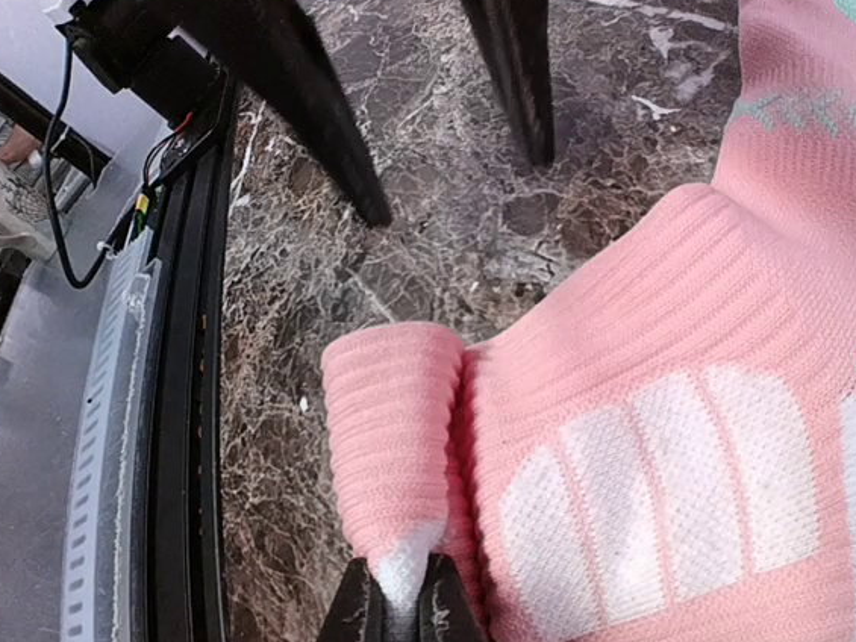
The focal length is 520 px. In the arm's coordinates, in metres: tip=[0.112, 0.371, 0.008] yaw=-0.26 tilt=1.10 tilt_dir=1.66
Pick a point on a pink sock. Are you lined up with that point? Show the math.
Pink sock: at (650, 474)
Spot straight below the gripper: (438, 582)
Gap right in the image ≈ 0.049 m
Gap up in the image ≈ 0.013 m
Image right, in the arm's axes = (cos(yaw), sin(yaw)) = (cos(-0.26), sin(-0.26)) = (0.966, -0.257)
Image up, in the arm's axes = (-sin(yaw), cos(yaw)) = (0.257, 0.966)
Move = gap right × image right + gap up × image up = 0.049 × (0.966, -0.257) + 0.013 × (0.257, 0.966) = (0.051, 0.000) m
Target = tip + move = (0.112, 0.371) + (0.051, 0.000) = (0.163, 0.371) m
Length of the move = √(0.051² + 0.000²) = 0.051 m
Lined up (within 0.02 m)? 0.051 ≥ 0.02, so no
